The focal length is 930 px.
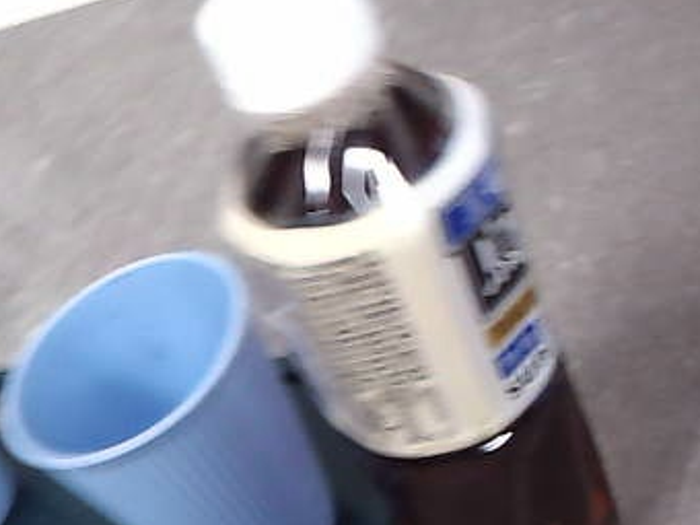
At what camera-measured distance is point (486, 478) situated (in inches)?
9.42

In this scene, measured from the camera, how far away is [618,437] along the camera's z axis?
0.326 m

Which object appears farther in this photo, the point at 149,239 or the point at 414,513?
the point at 149,239

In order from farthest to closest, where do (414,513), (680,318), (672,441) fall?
(680,318) → (672,441) → (414,513)

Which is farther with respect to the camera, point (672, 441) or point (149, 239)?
point (149, 239)

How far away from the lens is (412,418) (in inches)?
8.57

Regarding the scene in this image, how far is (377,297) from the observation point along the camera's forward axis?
19.2 cm

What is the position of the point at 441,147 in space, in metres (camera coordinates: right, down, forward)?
(0.018, -0.022, 0.186)

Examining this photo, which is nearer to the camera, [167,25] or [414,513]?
[414,513]

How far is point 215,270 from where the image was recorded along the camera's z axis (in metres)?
0.289

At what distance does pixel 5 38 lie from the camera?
82.6 cm

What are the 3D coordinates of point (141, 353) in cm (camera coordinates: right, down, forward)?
(-7.4, 3.2, 32.3)

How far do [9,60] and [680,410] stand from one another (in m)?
0.648

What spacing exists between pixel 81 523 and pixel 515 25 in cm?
35.0

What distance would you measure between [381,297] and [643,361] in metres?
0.185

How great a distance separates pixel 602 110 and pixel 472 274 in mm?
285

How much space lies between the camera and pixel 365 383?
21.0 centimetres

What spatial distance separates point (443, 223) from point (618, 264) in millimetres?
216

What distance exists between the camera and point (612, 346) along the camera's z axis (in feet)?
1.161

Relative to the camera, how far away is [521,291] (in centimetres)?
20.9

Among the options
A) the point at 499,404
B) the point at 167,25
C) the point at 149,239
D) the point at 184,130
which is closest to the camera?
the point at 499,404

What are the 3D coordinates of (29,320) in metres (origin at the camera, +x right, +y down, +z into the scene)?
(-0.179, 0.032, 0.506)

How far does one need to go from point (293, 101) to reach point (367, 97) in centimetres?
1.5
